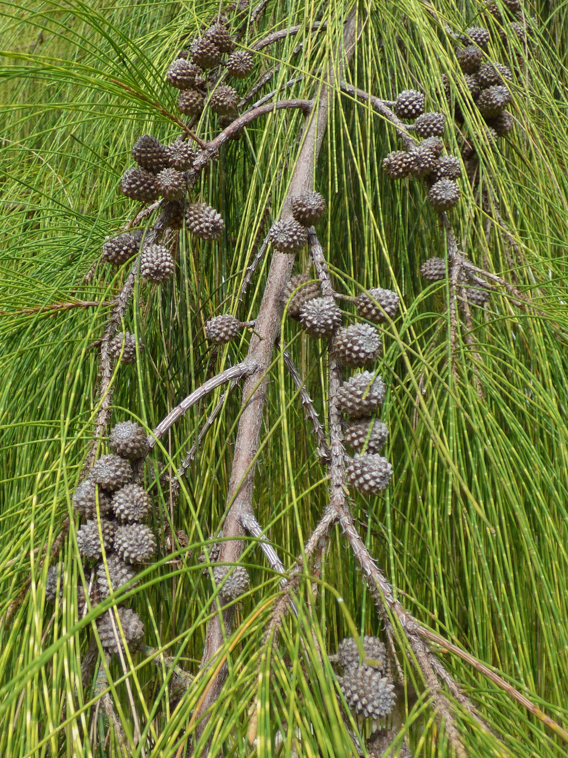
Q: Who is nearer to the camera, point (x=535, y=406) or the dried cone @ (x=368, y=692)?
A: the dried cone @ (x=368, y=692)
Q: Report the point-to-point distance between the dried cone @ (x=368, y=692) and point (x=47, y=362). I need it in inches. A rough figure will do.
A: 9 inches
Q: What's the as-the-crow-flies distance from point (x=356, y=464) to point (x=562, y=365) (inches)? A rough figure will do.
A: 5 inches
